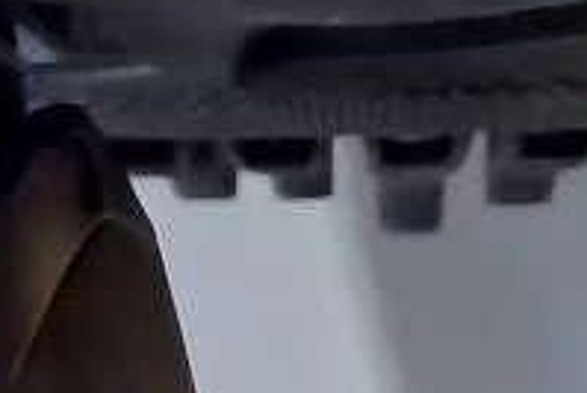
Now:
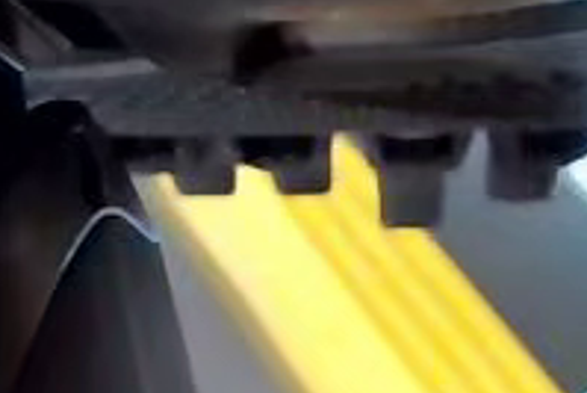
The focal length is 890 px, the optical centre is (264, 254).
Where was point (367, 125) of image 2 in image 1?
on the gripper
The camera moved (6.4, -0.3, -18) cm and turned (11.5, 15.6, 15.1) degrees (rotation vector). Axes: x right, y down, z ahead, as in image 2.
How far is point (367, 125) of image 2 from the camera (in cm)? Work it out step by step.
Match in image 1: it moves with the camera, so can't triangulate
Depth ≈ 8.8 cm
